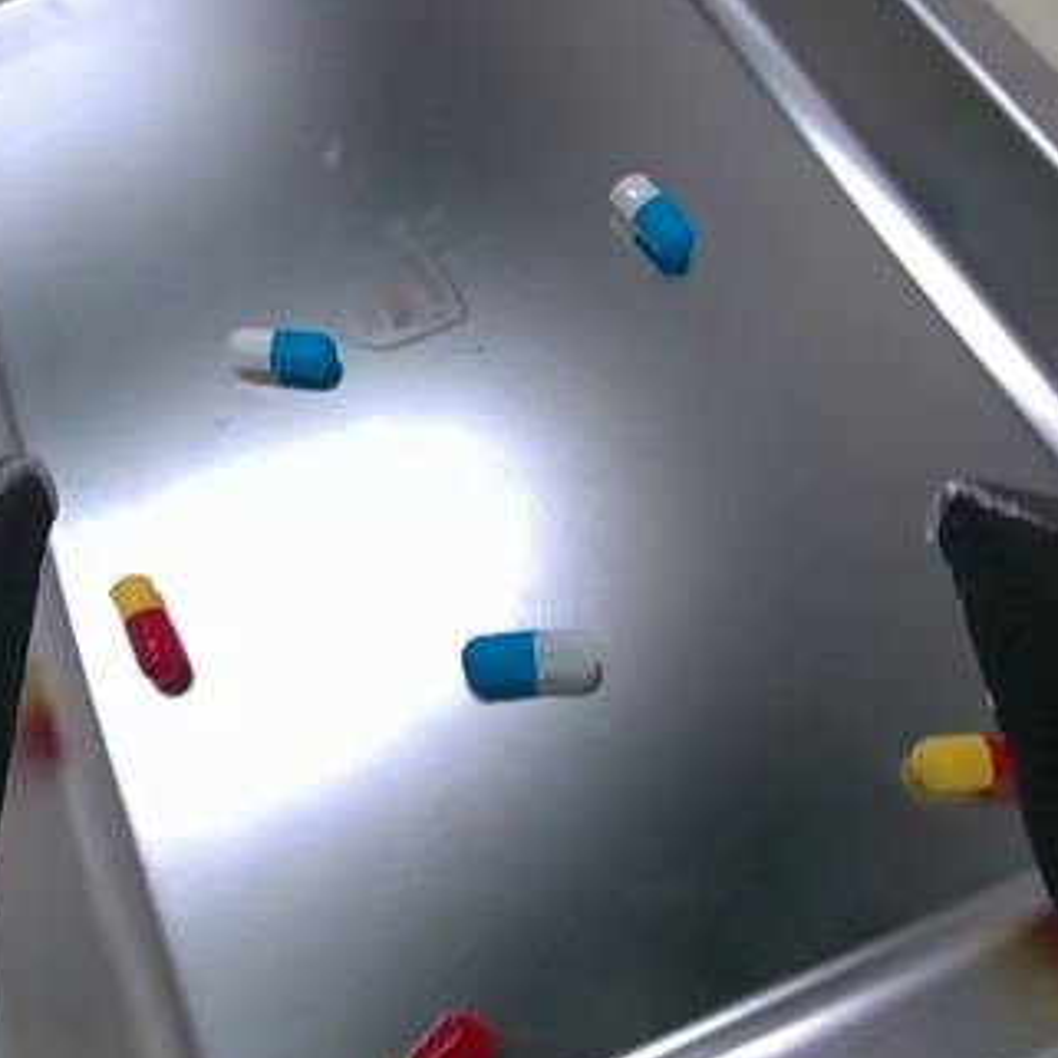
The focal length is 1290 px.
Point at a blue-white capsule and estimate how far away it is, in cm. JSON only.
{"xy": [519, 664], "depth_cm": 20.0}
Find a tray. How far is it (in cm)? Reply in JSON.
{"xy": [291, 11], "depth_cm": 28.4}
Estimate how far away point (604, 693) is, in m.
0.198
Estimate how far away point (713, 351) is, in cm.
22.6
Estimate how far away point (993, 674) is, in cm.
9.6
